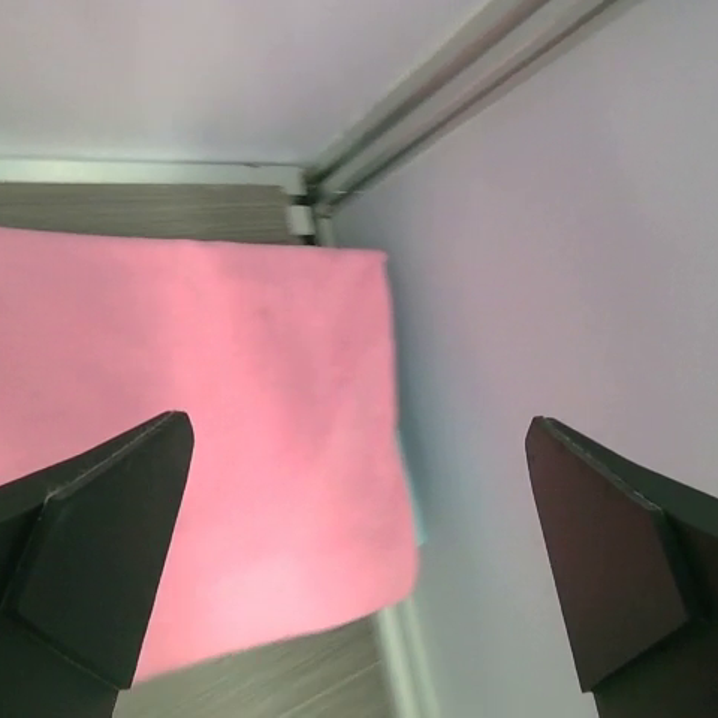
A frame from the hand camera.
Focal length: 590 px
Q1. What's the forward offset of the pink cloth at [72, 335] from the fingertips along the tool axis (inches)? Leave out the unit.
A1. 4.2

Q2. To get my fingers lined up with the pink cloth at [72, 335], which way and how far do I move sideways (inches)? Leave out the unit. Use signs: + is right.
A2. -5.5

